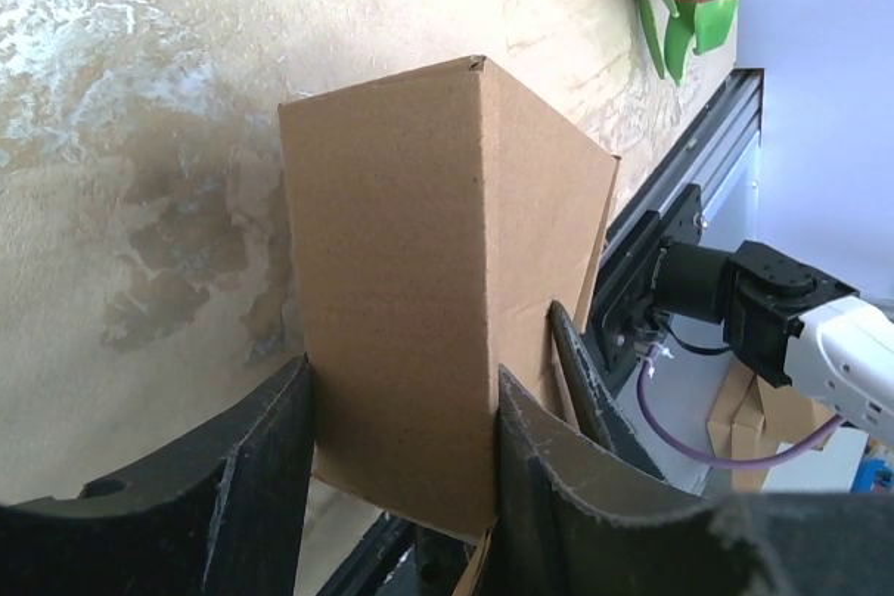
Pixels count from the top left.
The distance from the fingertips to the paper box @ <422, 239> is 1.8 in.
